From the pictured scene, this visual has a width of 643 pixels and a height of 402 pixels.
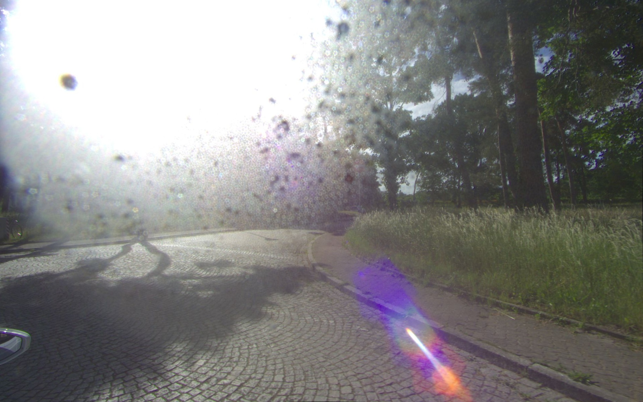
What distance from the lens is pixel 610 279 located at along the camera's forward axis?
426 centimetres

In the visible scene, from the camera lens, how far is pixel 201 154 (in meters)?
40.6

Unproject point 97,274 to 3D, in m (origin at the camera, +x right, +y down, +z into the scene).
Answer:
(-5.03, 1.45, 7.37)

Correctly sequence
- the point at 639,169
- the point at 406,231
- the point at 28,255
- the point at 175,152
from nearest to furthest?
the point at 406,231, the point at 28,255, the point at 639,169, the point at 175,152

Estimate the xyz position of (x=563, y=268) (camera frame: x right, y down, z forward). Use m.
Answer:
(3.55, 0.87, 4.84)

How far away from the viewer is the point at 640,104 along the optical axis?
6606mm

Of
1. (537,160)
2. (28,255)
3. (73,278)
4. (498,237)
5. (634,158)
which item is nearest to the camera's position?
(498,237)

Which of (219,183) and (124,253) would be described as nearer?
(124,253)

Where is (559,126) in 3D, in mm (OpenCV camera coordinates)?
(26809, -8773, 37109)

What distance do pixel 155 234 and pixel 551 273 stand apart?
1671 centimetres

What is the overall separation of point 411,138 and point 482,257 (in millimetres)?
11236

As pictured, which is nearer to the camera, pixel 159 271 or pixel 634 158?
pixel 159 271

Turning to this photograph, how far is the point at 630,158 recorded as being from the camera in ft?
40.9

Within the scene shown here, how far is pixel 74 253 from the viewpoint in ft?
34.8

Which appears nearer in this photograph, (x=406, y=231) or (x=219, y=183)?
(x=406, y=231)

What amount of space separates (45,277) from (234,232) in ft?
37.3

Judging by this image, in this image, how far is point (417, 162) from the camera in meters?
21.5

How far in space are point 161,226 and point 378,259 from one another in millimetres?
15364

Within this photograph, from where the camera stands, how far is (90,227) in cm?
1769

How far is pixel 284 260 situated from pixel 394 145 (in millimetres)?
11442

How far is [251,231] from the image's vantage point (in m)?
19.1

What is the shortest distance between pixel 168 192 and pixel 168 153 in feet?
16.4

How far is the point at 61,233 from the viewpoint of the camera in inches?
598
